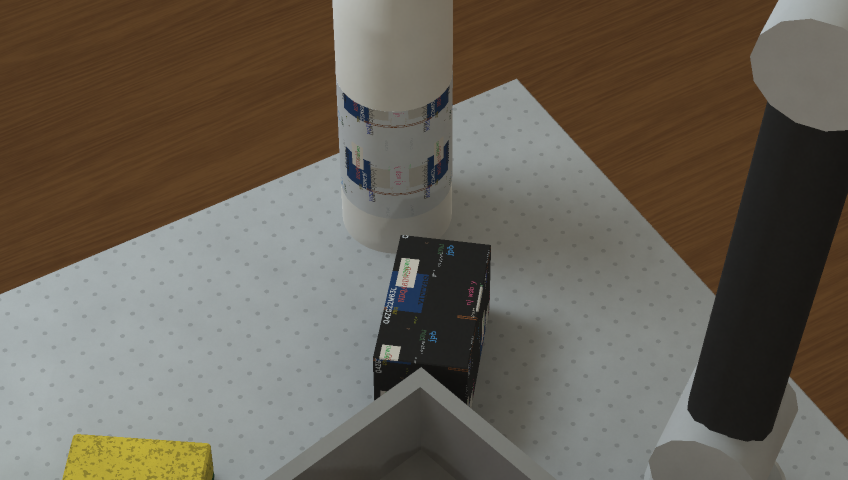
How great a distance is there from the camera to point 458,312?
5.246ft

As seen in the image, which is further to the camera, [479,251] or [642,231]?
[642,231]

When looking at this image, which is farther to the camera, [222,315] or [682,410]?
[222,315]

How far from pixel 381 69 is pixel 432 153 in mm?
103

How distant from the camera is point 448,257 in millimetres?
1636

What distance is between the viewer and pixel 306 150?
2731 millimetres

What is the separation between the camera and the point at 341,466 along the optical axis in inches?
60.38

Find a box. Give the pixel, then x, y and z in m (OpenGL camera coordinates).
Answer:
(434, 315), at (0.008, -0.055, -1.597)

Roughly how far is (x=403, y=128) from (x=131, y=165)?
113.1 centimetres

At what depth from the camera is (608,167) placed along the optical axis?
2708 millimetres

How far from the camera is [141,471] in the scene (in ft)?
5.078

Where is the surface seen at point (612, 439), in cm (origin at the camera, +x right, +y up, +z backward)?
(13.8, -14.6, -161.2)

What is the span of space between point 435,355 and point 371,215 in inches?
7.14

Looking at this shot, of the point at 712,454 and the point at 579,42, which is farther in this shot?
the point at 579,42

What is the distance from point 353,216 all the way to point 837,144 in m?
0.572

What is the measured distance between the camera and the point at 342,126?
65.81 inches

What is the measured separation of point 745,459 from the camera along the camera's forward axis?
1.447 meters

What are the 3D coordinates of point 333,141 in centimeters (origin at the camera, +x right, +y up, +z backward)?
(-11.3, 12.3, -274.2)
